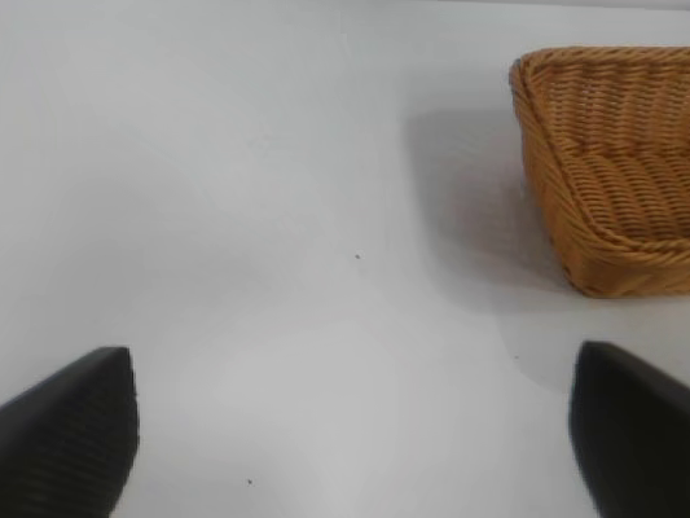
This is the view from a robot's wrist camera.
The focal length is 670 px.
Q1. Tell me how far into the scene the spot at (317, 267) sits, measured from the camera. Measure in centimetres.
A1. 46 cm.

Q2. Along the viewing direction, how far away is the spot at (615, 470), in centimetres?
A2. 11 cm.

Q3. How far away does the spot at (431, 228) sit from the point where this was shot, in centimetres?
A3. 49 cm.

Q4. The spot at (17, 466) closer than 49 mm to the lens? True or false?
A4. False.

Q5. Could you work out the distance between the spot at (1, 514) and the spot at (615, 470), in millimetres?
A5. 88 mm.

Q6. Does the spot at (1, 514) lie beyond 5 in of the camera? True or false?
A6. False.

